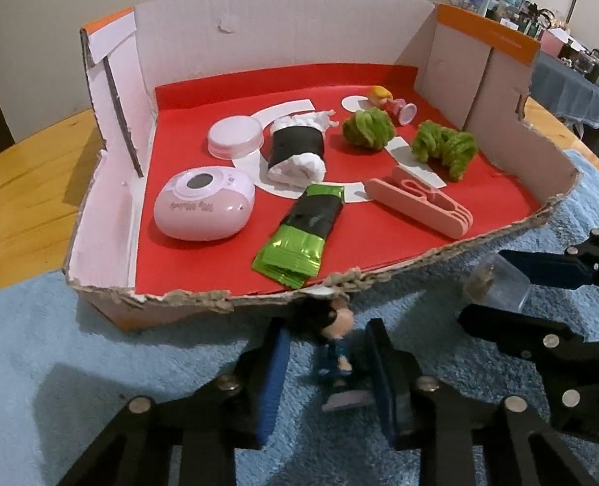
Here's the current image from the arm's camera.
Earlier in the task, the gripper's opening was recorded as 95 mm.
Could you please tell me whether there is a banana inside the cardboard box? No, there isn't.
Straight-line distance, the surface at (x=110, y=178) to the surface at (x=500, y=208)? 230 millimeters
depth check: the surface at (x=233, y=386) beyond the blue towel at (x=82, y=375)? No
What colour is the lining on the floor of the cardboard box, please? Red
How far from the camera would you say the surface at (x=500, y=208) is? 162 millimeters
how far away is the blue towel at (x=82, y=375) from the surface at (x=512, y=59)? 333 millimeters
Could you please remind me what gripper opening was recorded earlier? 95 mm
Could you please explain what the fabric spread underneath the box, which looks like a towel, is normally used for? A towel is normally used for drying things.
